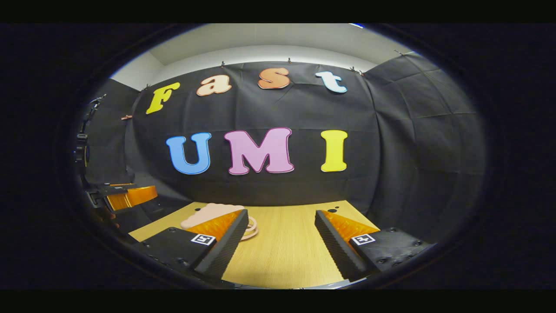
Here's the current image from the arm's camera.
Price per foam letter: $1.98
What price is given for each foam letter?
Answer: Each foam letter is priced at $1.98.
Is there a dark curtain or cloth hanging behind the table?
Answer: Yes, a black cloth hangs behind the table.
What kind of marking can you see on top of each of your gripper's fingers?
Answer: Each finger has a small square black-and-white marker on it.
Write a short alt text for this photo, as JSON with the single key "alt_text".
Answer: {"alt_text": "Fisheye view past two gripper fingers to a wooden table and colorful letters on a black cloth"}
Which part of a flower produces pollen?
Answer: The anther
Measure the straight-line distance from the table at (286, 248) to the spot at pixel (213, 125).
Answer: ~779 millimetres.
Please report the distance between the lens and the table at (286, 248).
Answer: ~412 millimetres.
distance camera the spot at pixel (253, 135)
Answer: ~670 millimetres.
